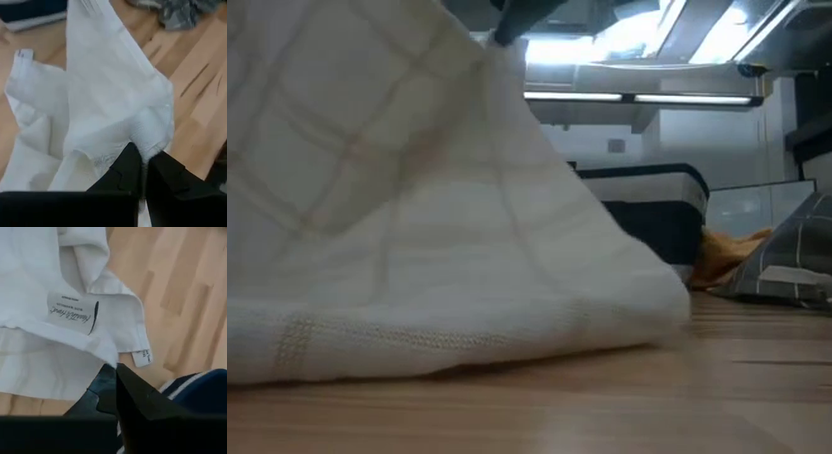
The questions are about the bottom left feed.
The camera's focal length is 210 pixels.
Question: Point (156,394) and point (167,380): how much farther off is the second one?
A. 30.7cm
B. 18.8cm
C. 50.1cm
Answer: A

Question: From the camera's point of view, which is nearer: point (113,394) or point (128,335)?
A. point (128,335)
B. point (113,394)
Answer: B

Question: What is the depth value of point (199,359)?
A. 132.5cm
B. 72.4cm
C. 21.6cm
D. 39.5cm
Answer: D

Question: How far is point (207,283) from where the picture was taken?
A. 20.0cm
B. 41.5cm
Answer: B

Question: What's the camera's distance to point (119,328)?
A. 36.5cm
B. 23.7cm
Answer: A

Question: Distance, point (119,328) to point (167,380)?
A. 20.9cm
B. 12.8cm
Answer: B

